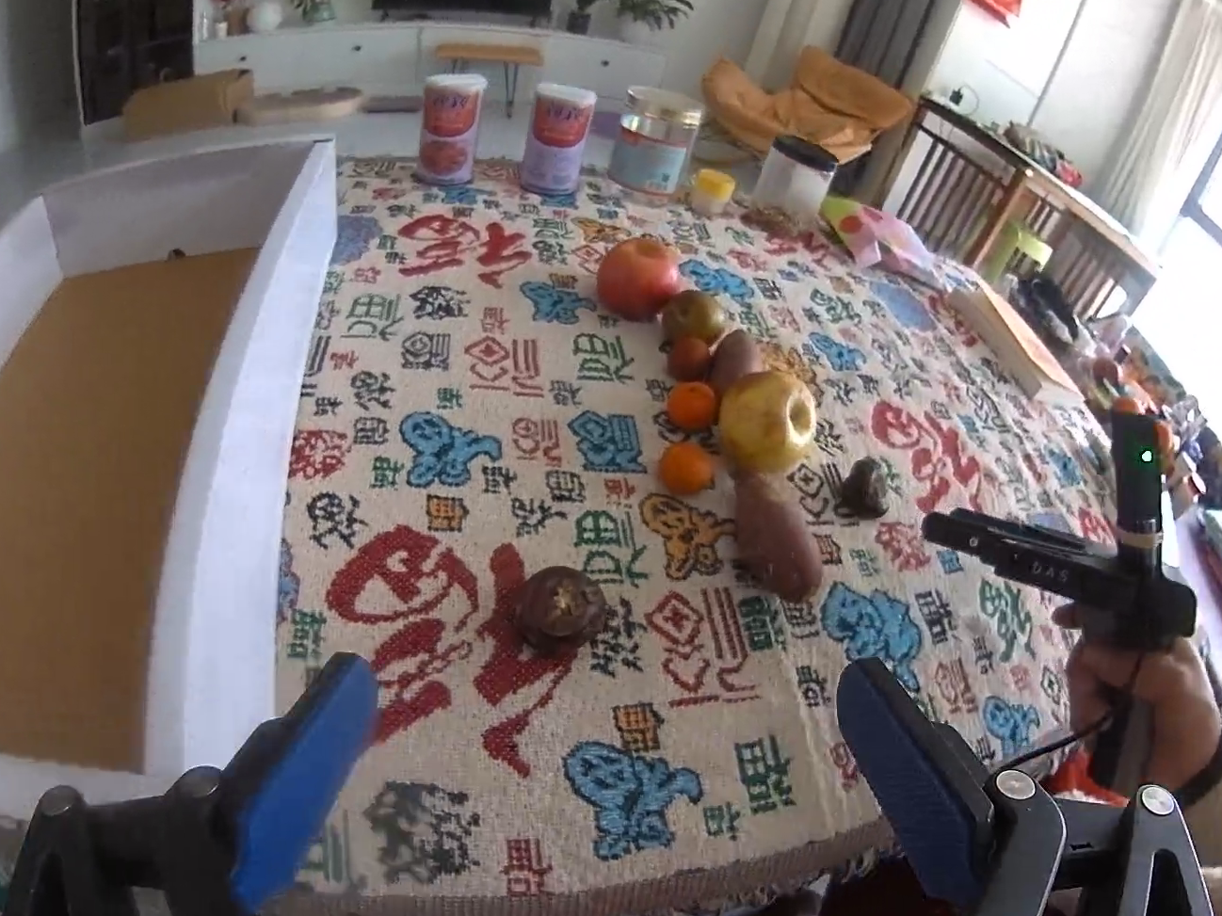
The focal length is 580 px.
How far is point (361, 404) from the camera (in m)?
0.334
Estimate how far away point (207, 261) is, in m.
0.387
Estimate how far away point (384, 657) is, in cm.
24.7
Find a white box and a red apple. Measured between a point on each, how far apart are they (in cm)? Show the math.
White box: at (281, 437), depth ≈ 27.9 cm
Red apple: at (638, 277), depth ≈ 41.1 cm
Difference across the image ≈ 23.9 cm
Depth difference = 41.1 − 27.9 = 13.2 cm
Straight-line distance = √(difference across the image² + depth difference²) = √(23.9² + 13.2²) = 27.3 cm
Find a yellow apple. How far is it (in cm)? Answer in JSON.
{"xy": [768, 422], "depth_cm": 32.9}
